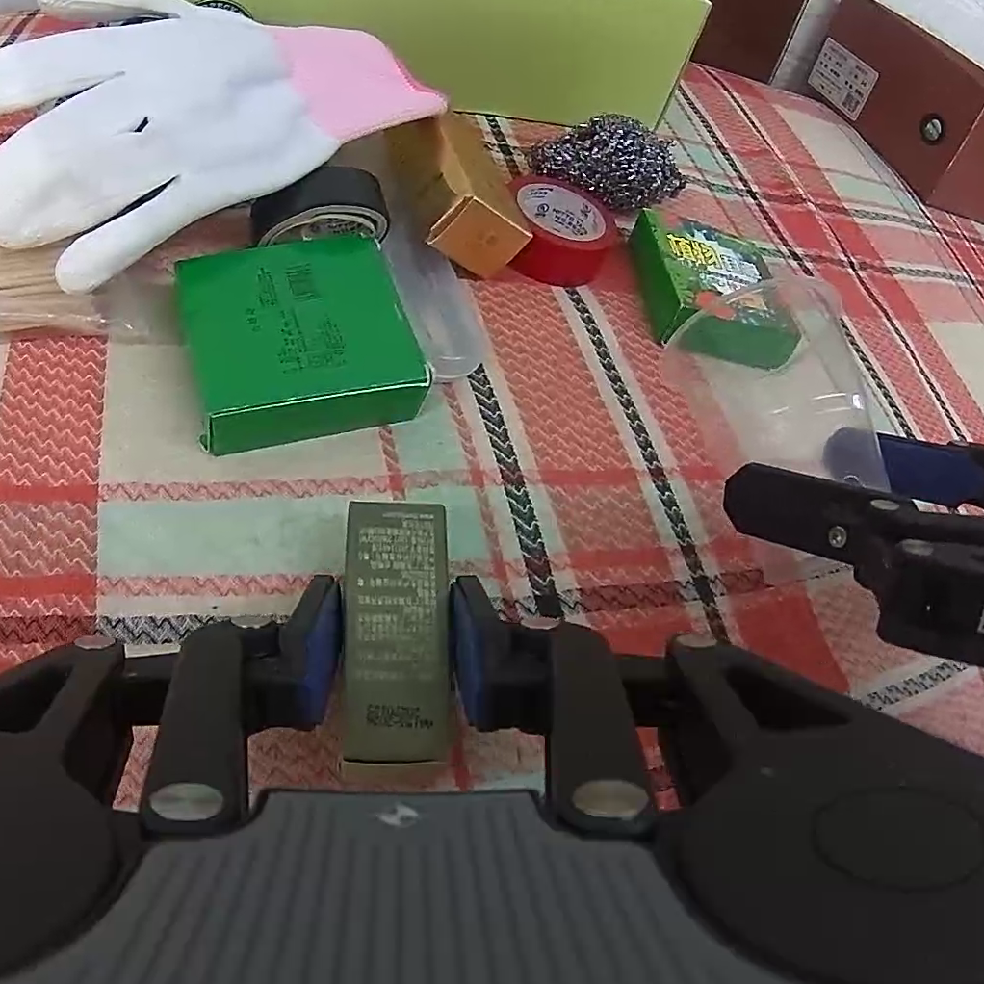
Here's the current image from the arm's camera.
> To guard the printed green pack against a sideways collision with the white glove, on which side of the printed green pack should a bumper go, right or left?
left
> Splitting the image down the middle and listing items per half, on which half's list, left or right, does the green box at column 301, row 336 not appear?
right
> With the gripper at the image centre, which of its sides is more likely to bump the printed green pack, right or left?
right
